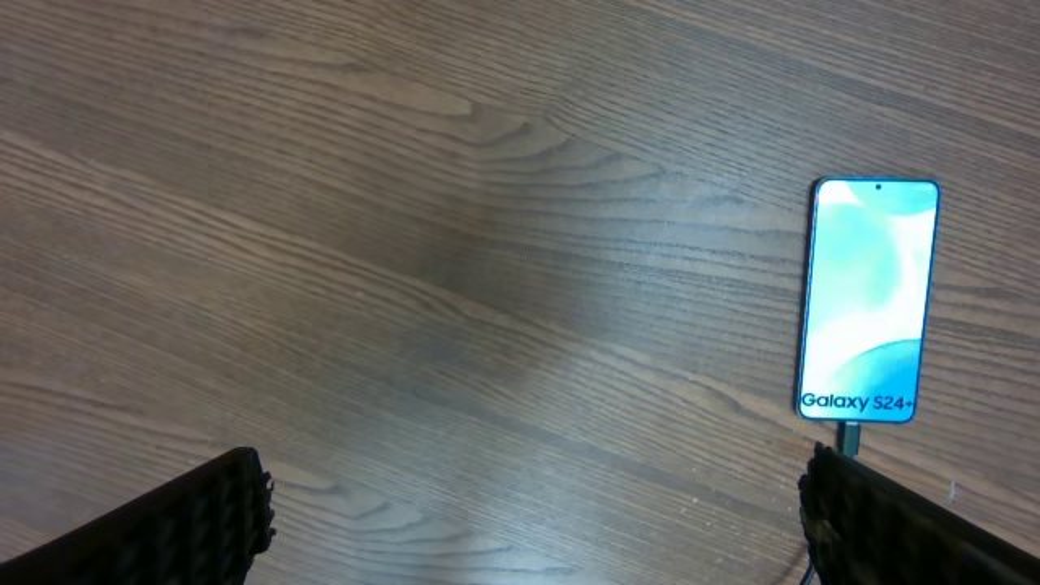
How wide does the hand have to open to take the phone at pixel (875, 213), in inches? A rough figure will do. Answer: Approximately 3 in.
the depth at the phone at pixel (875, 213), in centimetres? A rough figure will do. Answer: 33 cm.
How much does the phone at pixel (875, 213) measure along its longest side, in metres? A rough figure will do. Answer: That's around 0.16 m.
